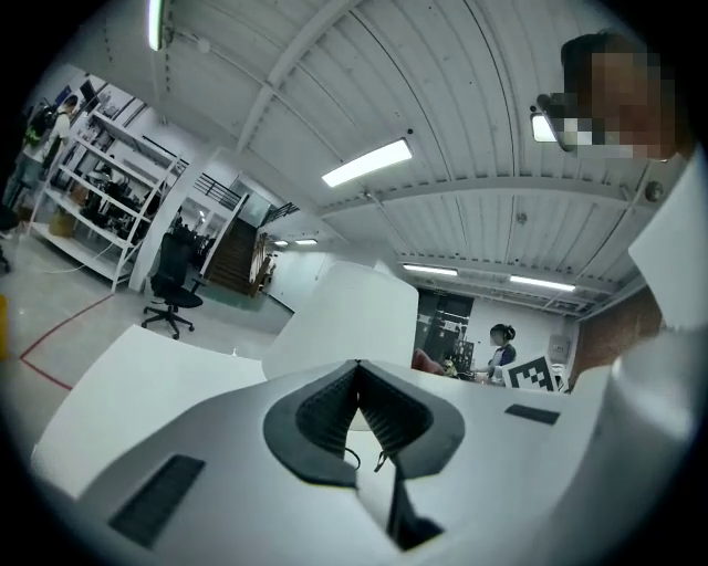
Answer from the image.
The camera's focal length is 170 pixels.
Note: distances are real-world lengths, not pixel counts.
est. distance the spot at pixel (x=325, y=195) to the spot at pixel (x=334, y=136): 1.4 meters
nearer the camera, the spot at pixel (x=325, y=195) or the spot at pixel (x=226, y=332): the spot at pixel (x=226, y=332)
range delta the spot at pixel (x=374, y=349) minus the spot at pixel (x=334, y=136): -1.5 meters
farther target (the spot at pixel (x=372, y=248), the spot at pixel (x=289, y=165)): the spot at pixel (x=372, y=248)
